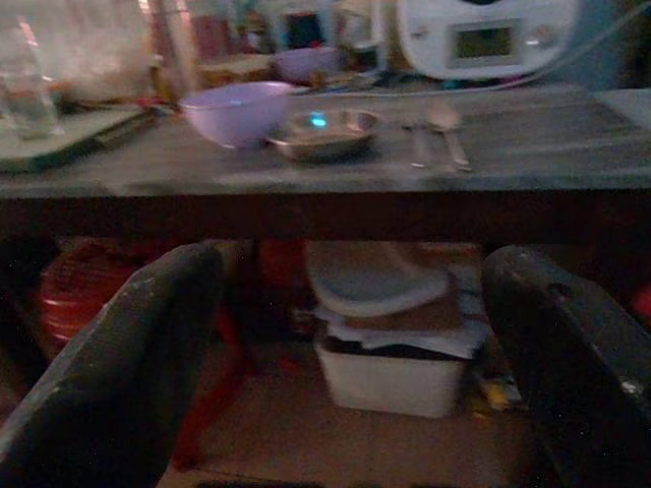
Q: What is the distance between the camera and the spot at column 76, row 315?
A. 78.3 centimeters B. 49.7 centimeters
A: A
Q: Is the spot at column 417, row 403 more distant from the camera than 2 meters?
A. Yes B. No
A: B
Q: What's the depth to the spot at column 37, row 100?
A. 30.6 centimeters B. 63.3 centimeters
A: B
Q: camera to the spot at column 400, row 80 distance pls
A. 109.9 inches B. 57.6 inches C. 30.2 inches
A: C
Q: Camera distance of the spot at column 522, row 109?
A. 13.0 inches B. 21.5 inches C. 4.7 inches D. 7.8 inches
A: B
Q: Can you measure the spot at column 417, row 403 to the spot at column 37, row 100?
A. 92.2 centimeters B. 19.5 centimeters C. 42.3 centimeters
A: A
